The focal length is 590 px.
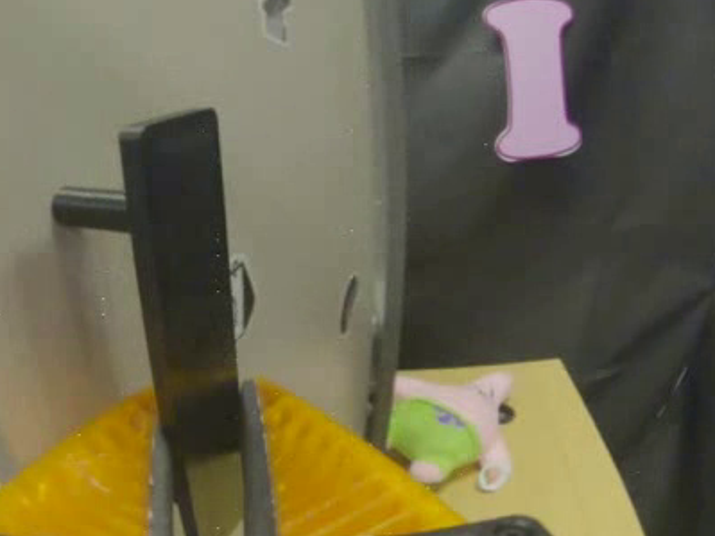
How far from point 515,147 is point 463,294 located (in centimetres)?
32.8

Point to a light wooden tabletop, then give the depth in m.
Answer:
[577, 458], 0.766 m

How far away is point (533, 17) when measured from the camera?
0.885 m

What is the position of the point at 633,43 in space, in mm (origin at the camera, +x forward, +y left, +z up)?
(915, -530, 421)

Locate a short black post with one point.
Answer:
[92, 207]

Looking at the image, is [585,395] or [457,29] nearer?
[457,29]

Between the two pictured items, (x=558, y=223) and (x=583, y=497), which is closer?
(x=583, y=497)

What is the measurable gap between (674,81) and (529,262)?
1.579 feet

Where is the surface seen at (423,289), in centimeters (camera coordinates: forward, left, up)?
(111.4, -12.7, -4.9)

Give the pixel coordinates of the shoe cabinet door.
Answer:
(92,81)

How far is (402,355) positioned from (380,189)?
2.628 feet

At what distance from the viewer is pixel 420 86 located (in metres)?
0.948

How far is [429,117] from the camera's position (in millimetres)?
970

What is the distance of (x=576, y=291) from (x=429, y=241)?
1.105ft

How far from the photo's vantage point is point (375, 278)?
0.470m

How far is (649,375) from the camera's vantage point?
1.222m

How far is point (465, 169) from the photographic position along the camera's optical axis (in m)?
1.011

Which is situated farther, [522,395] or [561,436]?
[522,395]

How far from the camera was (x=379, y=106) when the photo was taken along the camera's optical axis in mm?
409

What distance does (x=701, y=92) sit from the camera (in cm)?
94.7
